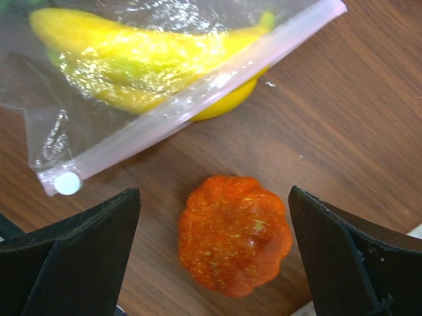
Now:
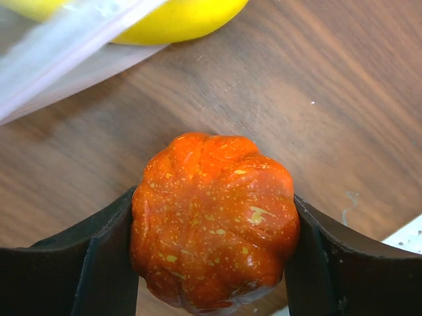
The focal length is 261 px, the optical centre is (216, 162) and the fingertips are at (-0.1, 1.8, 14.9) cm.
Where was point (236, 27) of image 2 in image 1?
[244, 105]
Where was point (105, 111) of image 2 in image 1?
[153, 163]
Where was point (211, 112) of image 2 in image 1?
[227, 164]
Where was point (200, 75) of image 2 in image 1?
[219, 138]
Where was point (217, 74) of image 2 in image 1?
[231, 137]
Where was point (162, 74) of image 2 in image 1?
[193, 138]
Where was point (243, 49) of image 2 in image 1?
[249, 120]
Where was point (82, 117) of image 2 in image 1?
[137, 167]
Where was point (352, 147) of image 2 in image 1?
[333, 189]
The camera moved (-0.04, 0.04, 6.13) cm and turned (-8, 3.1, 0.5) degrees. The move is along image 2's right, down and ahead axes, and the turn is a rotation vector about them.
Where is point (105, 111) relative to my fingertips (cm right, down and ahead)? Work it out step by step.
Match in image 1: (153, 163)
Lens distortion: small
Corrected for the turn = (153, 163) rotated by (8, -3.1, -0.5) degrees = (137, 127)
Shift in x = 137 − 105 = 32 px
Pixels from centre = 137 − 216 = -79 px
Depth = (focal length × move right − pixels from centre × move ahead) ÷ shift = (261 × (-0.04) − (-79) × 6.13) ÷ 32 = (-10.44 − (-484.27)) ÷ 32 = 473.83 ÷ 32 = 14.8 cm
Right of the camera = (x − centre x) × depth ÷ focal length = (105 − 216) × 14.8 ÷ 261 = -6.3 cm
Down from the camera = (y − centre y) × depth ÷ focal length = (111 − 162) × 14.8 ÷ 261 = -2.9 cm
Offset = (right, down, depth) − fingertips = (-6.3, -2.9, 14.8) − (-0.1, 1.8, 14.9) = (-6.2, -4.7, -0.1) cm
If I closed now, would that point be between the fingertips? no
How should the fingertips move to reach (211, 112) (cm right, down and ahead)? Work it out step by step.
Match in image 1: (227, 164)
Lens distortion: small
Corrected for the turn = (227, 164) rotated by (8, -3.1, -0.5) degrees = (213, 127)
Shift in y = 127 − 112 = 15 px
Pixels from centre = 127 − 162 = -35 px
Depth = (focal length × move down − pixels from centre × move ahead) ÷ shift = (261 × 0.04 − (-35) × 6.13) ÷ 15 = (10.44 − (-214.55)) ÷ 15 = 224.99 ÷ 15 = 15.0 cm
Right of the camera = (x − centre x) × depth ÷ focal length = (211 − 216) × 15.0 ÷ 261 = -0.3 cm
Down from the camera = (y − centre y) × depth ÷ focal length = (112 − 162) × 15.0 ÷ 261 = -2.9 cm
Offset = (right, down, depth) − fingertips = (-0.3, -2.9, 15.0) − (-0.1, 1.8, 14.9) = (-0.2, -4.7, 0.1) cm
If I closed now, would that point be between the fingertips? no
